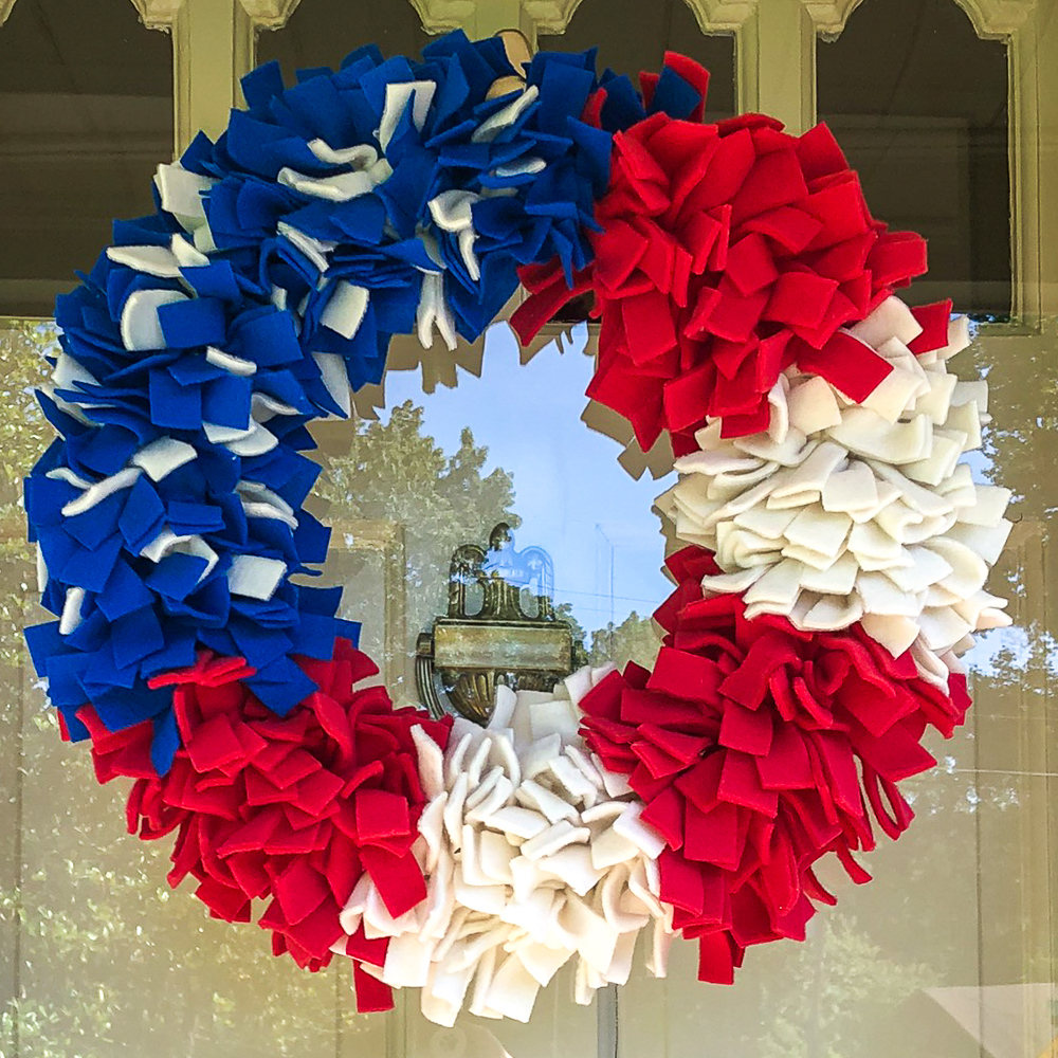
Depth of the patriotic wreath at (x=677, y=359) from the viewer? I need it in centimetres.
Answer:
Relative to the camera, the patriotic wreath at (x=677, y=359) sits at a depth of 92.1cm.
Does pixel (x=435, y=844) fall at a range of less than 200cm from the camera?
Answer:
Yep
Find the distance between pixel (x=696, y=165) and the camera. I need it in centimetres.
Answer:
The depth of pixel (x=696, y=165) is 89.1cm.
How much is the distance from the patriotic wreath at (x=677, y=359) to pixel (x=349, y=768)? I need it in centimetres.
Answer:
The Euclidean distance from the patriotic wreath at (x=677, y=359) to pixel (x=349, y=768) measures 25.9cm.
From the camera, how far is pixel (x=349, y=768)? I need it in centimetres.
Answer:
The camera sees pixel (x=349, y=768) at a depth of 90.3cm.
